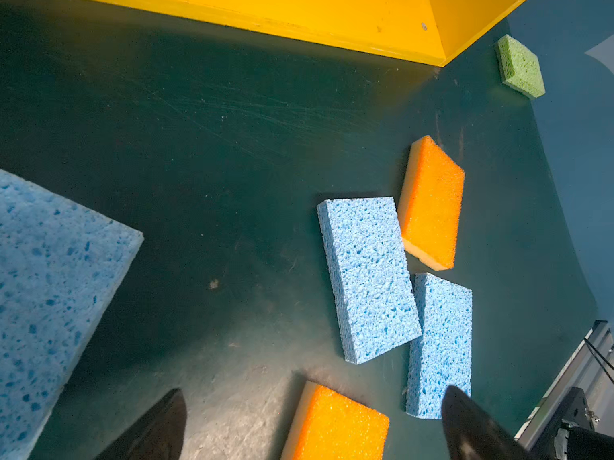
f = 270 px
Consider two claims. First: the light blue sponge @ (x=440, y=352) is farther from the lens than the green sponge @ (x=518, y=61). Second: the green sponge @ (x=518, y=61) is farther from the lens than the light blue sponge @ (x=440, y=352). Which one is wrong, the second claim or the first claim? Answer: The first claim.
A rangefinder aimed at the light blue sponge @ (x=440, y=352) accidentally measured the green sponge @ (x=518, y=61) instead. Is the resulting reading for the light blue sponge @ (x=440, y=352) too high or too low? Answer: Too high.
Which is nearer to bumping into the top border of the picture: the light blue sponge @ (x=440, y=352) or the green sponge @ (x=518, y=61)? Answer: The green sponge.
